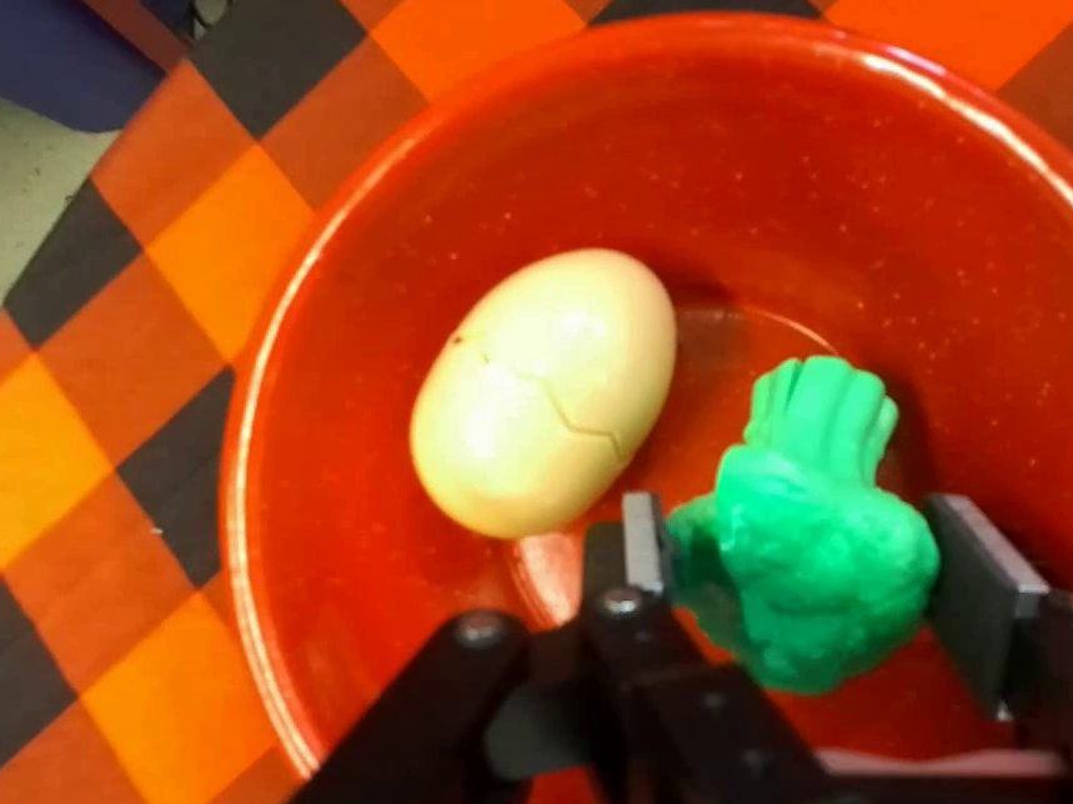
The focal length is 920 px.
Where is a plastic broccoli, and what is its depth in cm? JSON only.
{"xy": [820, 562], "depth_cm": 14.5}
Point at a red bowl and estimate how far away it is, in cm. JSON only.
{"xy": [747, 112], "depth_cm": 15.8}
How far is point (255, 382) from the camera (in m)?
0.17
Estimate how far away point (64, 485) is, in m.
0.23
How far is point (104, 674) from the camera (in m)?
0.23
